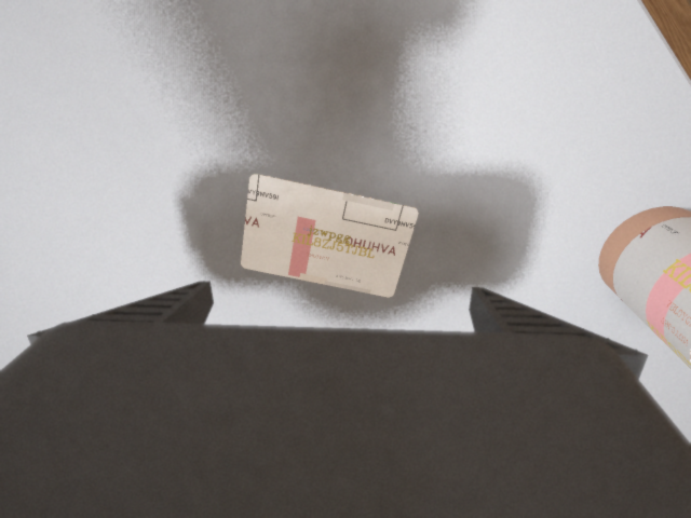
Of the spot at (658, 10) and the spot at (65, 96), the camera is farther from the spot at (658, 10).
The spot at (231, 108) appears at a camera distance of 8 inches.
The depth of the card at (325, 235) is 9 inches.
The spot at (35, 247) has a depth from the camera of 9 inches.
